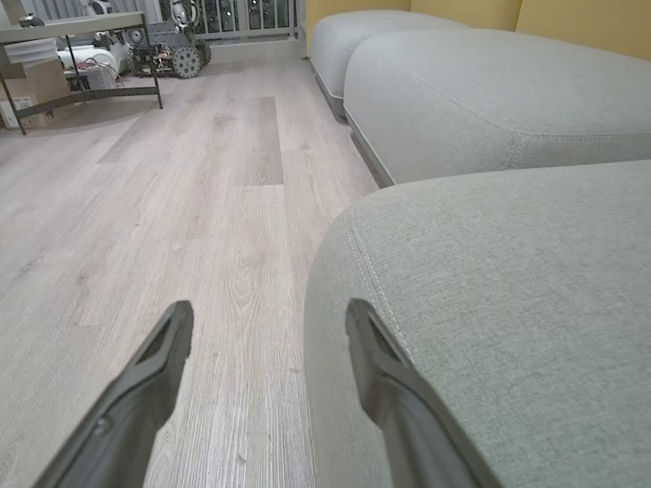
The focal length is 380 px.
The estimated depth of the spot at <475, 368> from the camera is 0.23 m.
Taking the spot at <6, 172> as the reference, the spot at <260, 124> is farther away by 0.44 m.
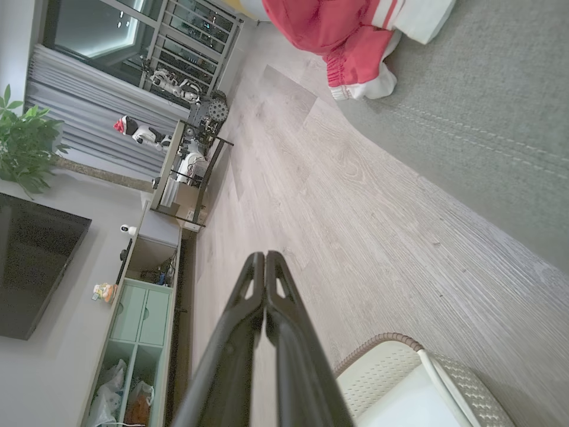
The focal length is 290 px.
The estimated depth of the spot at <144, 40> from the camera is 3.36 m.
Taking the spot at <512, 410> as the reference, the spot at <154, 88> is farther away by 3.12 m.
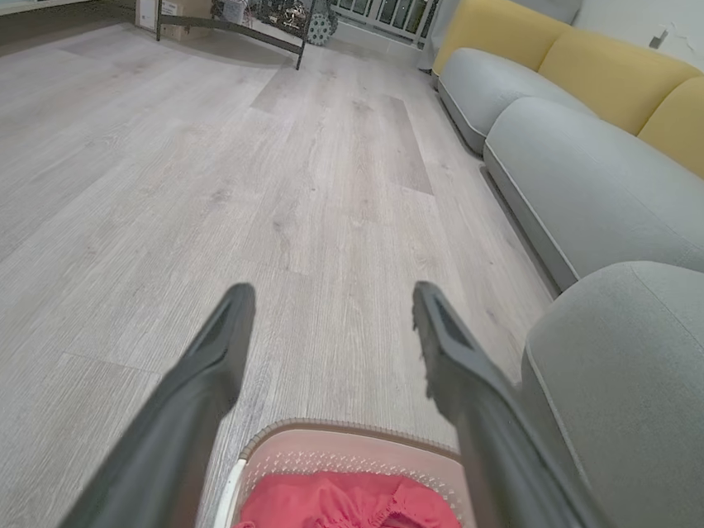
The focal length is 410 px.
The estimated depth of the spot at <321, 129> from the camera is 1.62 m.
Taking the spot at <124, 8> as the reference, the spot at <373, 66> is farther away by 0.85 m.
